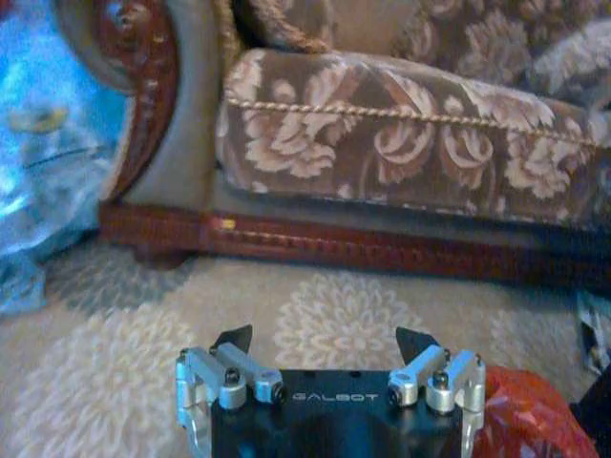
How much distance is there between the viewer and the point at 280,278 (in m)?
0.917

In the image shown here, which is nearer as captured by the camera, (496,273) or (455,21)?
(496,273)

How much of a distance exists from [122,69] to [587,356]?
137.3cm

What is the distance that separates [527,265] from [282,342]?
791 millimetres

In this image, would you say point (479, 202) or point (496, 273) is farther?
point (496, 273)

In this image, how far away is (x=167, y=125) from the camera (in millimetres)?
686

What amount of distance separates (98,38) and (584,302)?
1561 mm

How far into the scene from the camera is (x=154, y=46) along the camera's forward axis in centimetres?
61.8

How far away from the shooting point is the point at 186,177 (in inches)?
29.06

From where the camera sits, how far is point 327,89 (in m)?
0.655

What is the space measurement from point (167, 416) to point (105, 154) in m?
0.505

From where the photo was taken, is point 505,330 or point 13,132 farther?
point 505,330

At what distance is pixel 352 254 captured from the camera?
0.877 m

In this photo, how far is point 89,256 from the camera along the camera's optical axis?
0.846 meters

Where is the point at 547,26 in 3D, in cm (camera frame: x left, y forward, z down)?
(-95.7, 124.7, -62.4)

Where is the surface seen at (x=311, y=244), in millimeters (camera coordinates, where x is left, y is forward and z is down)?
(-4, 852, 25)

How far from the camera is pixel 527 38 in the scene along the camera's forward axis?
123.8 centimetres
